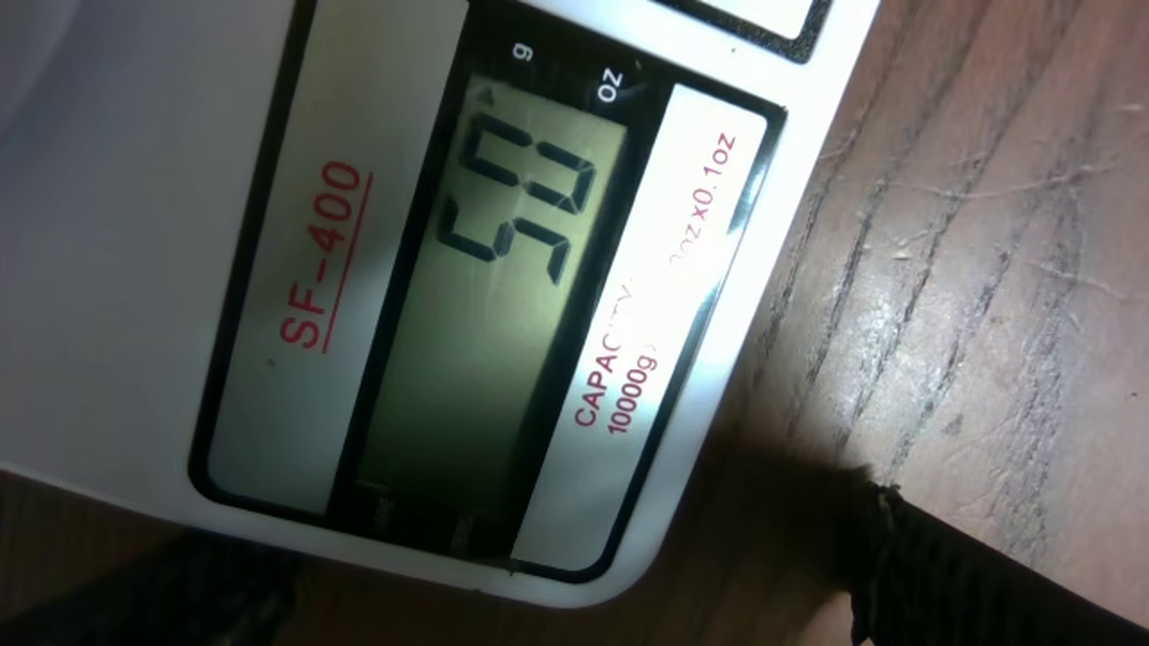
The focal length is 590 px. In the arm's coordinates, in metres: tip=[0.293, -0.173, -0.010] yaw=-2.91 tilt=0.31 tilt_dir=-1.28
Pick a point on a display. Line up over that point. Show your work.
Display: at (532, 153)
Spot straight below the gripper: (571, 530)
Offset right in the image ≈ -0.005 m
Offset up in the image ≈ 0.058 m
Image right, in the arm's axes = (cos(yaw), sin(yaw)) = (cos(-2.91), sin(-2.91)) = (-0.973, -0.230)
Image up, in the arm's axes = (-sin(yaw), cos(yaw)) = (0.230, -0.973)
Move = offset right × image right + offset up × image up = -0.005 × (-0.973, -0.230) + 0.058 × (0.230, -0.973) = (0.018, -0.055) m
Target = tip + move = (0.293, -0.173) + (0.018, -0.055) = (0.311, -0.228) m
Length of the move = √(0.018² + (-0.055)²) = 0.058 m
Lined up before moving (within 0.02 m)? 0.058 ≥ 0.02, so no
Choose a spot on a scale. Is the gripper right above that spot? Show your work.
Scale: at (397, 223)
Spot straight below the gripper: (571, 530)
Offset right in the image ≈ -0.021 m
Offset up in the image ≈ 0.049 m
Image right, in the arm's axes = (cos(yaw), sin(yaw)) = (cos(-2.91), sin(-2.91)) = (-0.973, -0.230)
Image up, in the arm's axes = (-sin(yaw), cos(yaw)) = (0.230, -0.973)
Move = offset right × image right + offset up × image up = -0.021 × (-0.973, -0.230) + 0.049 × (0.230, -0.973) = (0.032, -0.043) m
Target = tip + move = (0.293, -0.173) + (0.032, -0.043) = (0.325, -0.216) m
Length of the move = √(0.032² + (-0.043)²) = 0.054 m
Lined up (within 0.02 m)? 0.054 ≥ 0.02, so no
